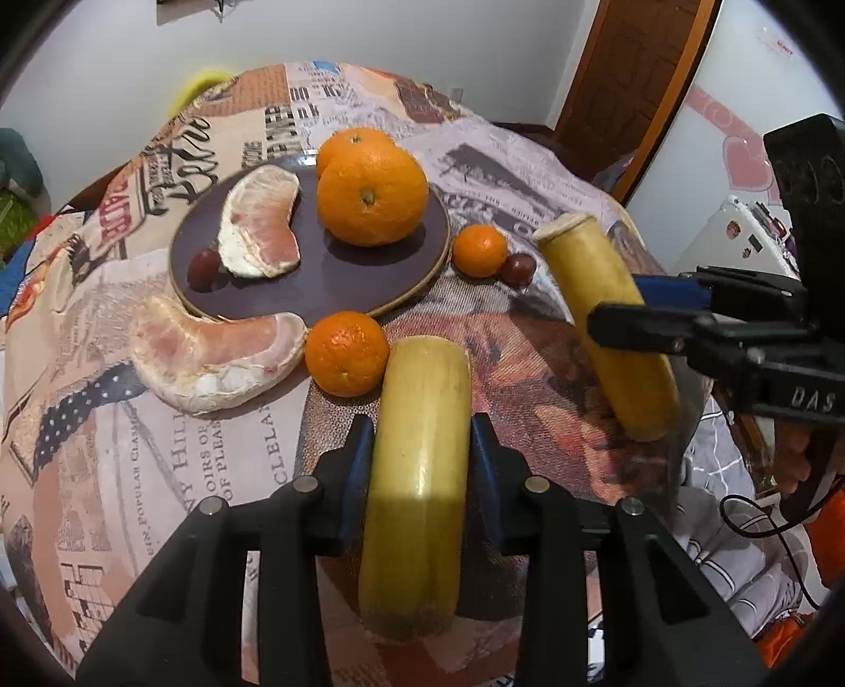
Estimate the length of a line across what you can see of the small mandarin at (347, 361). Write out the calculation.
Real size ≈ 3.6 cm
Edge pixels: (347, 311), (347, 398)
Size in pixels = 398 - 311 = 87 px
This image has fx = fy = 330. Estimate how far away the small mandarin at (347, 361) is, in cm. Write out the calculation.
Depth = focal length · real size / size in pixels = 330 · 3.6 / 87 = 13.7 cm
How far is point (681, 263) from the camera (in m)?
0.749
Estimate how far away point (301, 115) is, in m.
0.362
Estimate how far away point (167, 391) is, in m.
0.113
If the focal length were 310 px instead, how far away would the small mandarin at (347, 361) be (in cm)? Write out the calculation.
Depth = focal length · real size / size in pixels = 310 · 3.6 / 87 = 12.8 cm
